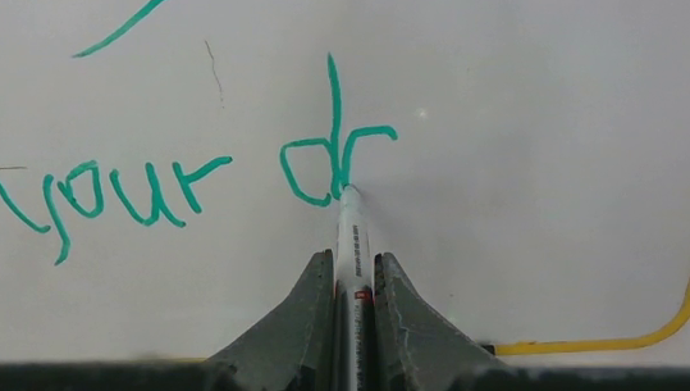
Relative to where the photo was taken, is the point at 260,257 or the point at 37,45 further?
the point at 260,257

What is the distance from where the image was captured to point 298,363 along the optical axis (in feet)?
0.256

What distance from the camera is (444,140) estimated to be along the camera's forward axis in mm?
209

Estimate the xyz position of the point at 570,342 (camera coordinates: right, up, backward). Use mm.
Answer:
(105, -68, -252)

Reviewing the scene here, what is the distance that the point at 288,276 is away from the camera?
23.9cm

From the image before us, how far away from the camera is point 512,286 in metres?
0.237

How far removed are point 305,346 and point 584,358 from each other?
0.216m

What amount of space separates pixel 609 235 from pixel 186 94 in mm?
178

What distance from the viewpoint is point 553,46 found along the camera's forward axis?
0.192 m

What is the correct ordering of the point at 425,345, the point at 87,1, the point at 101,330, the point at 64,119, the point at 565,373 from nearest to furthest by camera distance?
the point at 565,373
the point at 425,345
the point at 87,1
the point at 64,119
the point at 101,330

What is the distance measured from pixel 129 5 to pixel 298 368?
16.0 centimetres

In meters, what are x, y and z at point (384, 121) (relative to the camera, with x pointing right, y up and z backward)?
(0.015, 0.028, -0.206)

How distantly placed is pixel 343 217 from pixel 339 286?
0.179 ft

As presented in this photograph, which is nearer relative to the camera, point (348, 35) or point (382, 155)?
point (348, 35)

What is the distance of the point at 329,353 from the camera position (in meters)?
0.099

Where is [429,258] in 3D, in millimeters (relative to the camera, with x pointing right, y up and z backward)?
(36, -26, -232)

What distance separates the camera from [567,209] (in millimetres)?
220

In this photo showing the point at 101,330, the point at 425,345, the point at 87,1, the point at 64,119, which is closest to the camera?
the point at 425,345

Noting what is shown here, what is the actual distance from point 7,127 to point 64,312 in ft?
0.287

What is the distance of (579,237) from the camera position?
0.226 meters

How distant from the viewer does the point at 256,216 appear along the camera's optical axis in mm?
226

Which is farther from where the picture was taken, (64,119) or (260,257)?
(260,257)

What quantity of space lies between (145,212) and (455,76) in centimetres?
13.4
